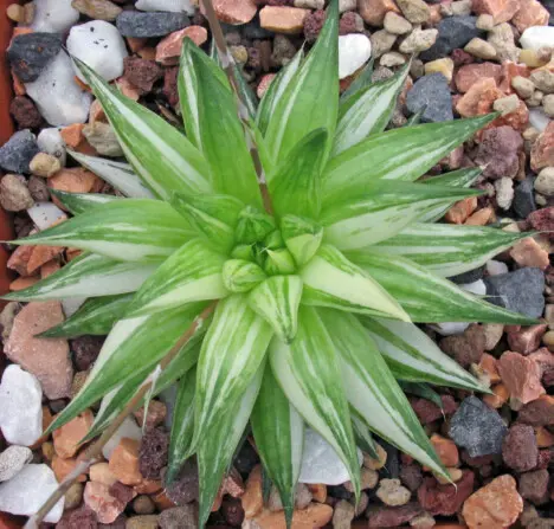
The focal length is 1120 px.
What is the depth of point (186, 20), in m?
0.214
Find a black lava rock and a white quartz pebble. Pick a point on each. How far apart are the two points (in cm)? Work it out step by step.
Black lava rock: pixel (149, 24), depth ≈ 21.2 cm
White quartz pebble: pixel (59, 94), depth ≈ 21.4 cm
Difference across the image ≈ 2.2 cm
Depth difference = 21.4 - 21.2 = 0.2 cm
Straight-line distance = sqrt(difference across the image^2 + depth difference^2) = sqrt(2.2^2 + 0.2^2) = 2.2 cm
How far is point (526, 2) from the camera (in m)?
0.219
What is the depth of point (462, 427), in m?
0.200
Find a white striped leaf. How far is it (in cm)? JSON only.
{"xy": [317, 385], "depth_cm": 16.5}
